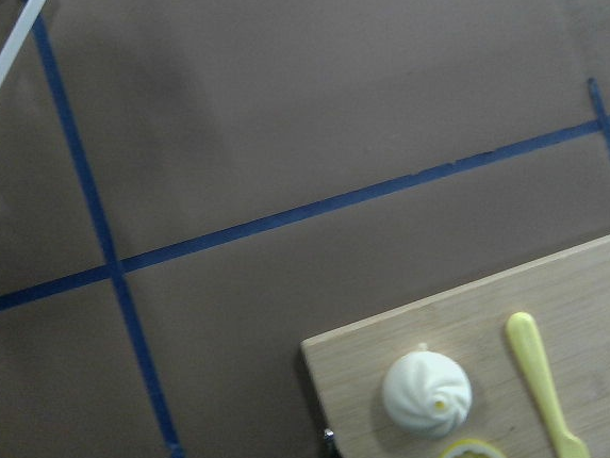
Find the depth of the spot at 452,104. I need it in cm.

39.3 centimetres

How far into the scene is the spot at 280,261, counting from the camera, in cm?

36.3 centimetres

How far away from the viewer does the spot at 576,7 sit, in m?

0.416 metres

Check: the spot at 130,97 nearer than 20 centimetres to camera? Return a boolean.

false

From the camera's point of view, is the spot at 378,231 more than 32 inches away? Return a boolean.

false

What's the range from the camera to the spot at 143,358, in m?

0.344 metres

